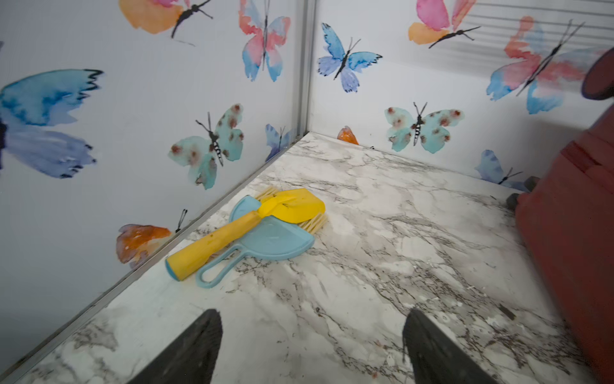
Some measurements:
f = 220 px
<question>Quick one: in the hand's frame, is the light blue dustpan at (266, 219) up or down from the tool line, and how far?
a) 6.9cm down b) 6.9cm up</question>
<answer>a)</answer>
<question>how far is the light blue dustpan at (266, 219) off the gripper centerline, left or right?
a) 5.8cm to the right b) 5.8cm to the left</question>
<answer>b)</answer>
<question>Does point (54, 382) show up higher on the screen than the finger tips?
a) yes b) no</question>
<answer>b)</answer>
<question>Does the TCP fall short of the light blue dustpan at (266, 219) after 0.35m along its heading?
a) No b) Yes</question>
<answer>a)</answer>
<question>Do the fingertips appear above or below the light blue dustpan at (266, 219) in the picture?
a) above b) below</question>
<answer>b)</answer>
